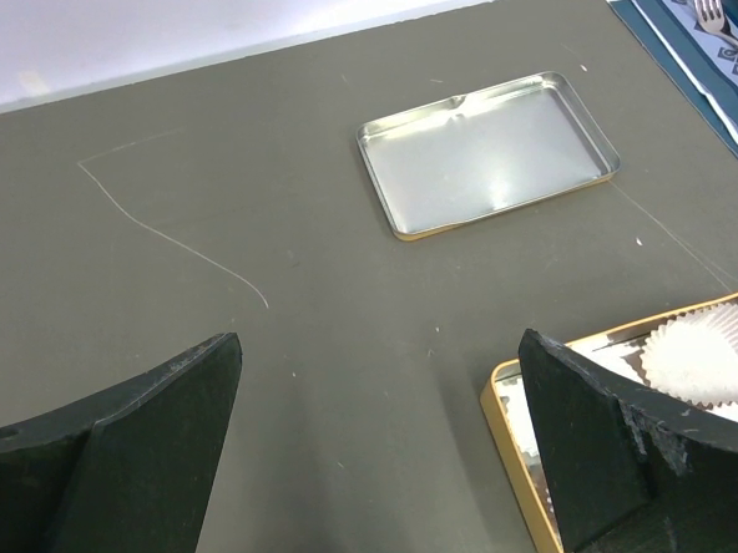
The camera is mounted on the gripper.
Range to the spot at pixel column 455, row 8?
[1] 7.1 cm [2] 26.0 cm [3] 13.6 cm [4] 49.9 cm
4
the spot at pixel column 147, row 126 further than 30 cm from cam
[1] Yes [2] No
1
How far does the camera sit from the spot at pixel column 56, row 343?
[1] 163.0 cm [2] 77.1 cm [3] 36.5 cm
3
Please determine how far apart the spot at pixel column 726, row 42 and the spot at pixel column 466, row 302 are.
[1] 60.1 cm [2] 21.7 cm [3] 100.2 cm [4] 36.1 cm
4
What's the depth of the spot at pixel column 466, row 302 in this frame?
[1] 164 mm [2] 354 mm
2
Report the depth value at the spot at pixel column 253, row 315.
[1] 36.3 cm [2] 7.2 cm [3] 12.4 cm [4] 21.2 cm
1
